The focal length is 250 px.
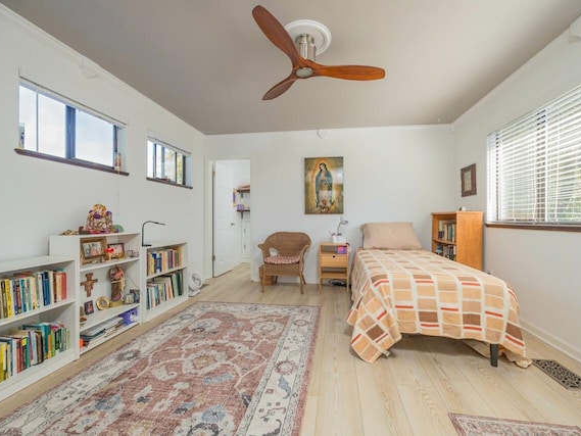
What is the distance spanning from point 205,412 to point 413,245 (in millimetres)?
2996

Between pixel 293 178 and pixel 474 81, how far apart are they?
2.54 metres

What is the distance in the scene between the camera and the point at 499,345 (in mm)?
1728

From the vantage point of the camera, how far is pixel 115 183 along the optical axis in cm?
261

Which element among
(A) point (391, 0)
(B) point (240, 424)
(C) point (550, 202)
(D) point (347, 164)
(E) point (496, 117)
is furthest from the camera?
(D) point (347, 164)

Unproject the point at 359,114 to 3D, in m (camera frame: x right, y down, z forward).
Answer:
(0.96, -1.41, 3.31)

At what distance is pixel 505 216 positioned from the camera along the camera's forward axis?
2.60 m

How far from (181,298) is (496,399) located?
3141mm

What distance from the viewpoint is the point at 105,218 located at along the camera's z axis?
226 cm

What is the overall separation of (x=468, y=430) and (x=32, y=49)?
3696 mm

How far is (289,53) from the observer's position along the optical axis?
5.45 ft

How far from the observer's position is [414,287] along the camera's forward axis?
177 centimetres

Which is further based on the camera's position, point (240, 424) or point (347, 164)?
point (347, 164)

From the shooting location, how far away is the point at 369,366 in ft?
5.71

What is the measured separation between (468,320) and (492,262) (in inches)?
57.5

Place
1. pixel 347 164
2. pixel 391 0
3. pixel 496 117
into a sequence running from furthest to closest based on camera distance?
pixel 347 164
pixel 496 117
pixel 391 0

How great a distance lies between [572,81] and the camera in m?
1.78

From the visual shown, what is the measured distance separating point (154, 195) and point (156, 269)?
935 mm

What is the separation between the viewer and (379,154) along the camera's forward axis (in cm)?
380

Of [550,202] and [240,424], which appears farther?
[550,202]

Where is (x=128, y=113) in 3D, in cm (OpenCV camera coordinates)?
(-177, -114, 276)

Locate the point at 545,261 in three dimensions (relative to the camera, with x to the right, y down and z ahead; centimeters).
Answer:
(216, 37, 199)
